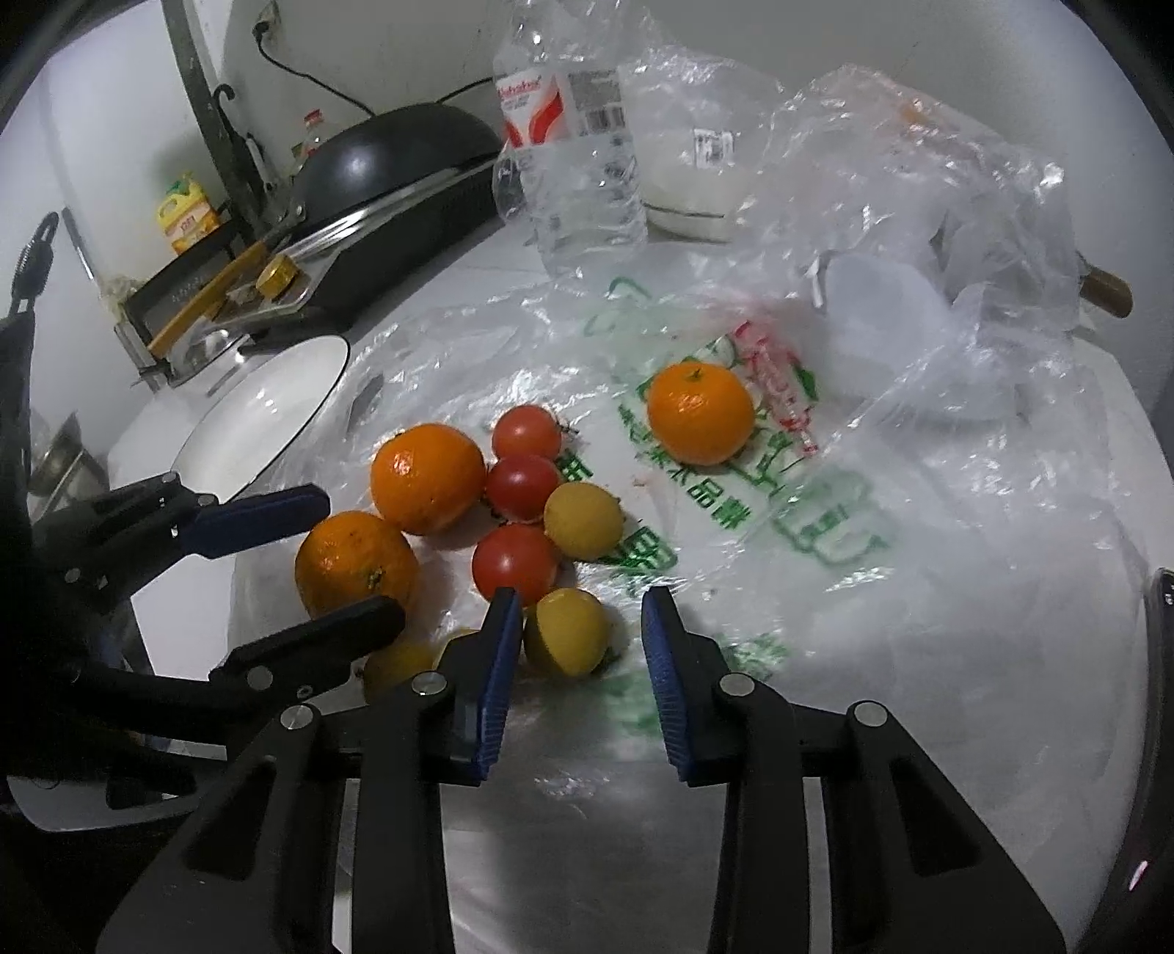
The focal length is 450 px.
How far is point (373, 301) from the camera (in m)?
0.386
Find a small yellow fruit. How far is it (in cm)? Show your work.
Location: (585, 518)
Edges: (544, 521), (623, 521)
Apparent span = 623 - 544 = 79 px
Actual span ≈ 2.5 cm
Distance = focal length · actual span / apparent span = 450 · 2.5 / 79 = 14.2 cm
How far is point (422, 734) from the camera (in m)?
0.065
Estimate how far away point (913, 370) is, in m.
0.119
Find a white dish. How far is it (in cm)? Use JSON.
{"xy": [254, 422], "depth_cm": 28.3}
